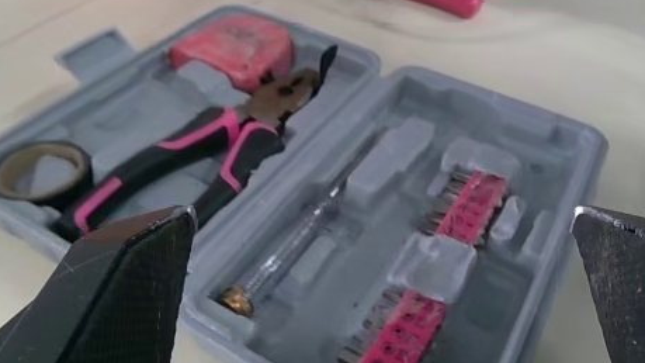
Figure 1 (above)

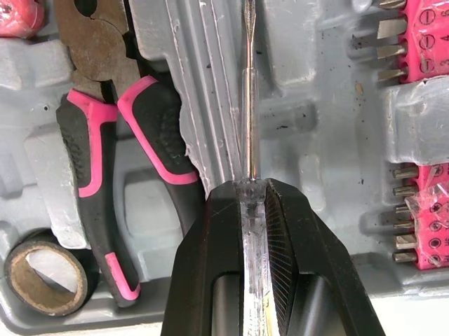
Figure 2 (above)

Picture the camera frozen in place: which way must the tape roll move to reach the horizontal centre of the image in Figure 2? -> right
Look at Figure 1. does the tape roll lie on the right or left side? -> left
